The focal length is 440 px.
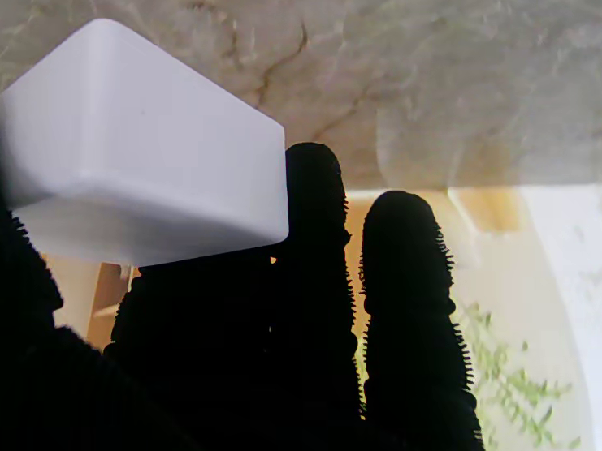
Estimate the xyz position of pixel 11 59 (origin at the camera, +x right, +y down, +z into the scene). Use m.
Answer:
(-0.129, -0.075, 0.176)

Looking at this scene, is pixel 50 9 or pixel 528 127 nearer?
pixel 50 9

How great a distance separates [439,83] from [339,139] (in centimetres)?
7.9

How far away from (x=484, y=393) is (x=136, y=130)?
0.35 m

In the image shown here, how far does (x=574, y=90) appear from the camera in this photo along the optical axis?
0.848 feet

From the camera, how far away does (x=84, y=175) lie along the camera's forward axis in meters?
0.07

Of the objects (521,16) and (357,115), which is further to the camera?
(357,115)

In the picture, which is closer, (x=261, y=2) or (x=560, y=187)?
(x=261, y=2)

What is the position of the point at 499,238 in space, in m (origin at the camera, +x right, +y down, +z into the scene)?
(0.164, 0.010, 0.419)

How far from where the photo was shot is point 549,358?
375mm

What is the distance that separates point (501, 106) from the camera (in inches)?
10.67

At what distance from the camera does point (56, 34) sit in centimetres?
16.3

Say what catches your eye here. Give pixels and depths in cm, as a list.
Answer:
- white block (138,150): 7.3 cm

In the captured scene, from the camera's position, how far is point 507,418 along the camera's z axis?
35.5cm

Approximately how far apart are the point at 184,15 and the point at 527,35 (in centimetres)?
14.2

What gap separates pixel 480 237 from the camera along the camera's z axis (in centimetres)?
41.9

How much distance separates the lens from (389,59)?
21.0cm

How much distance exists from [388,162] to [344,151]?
0.05 meters
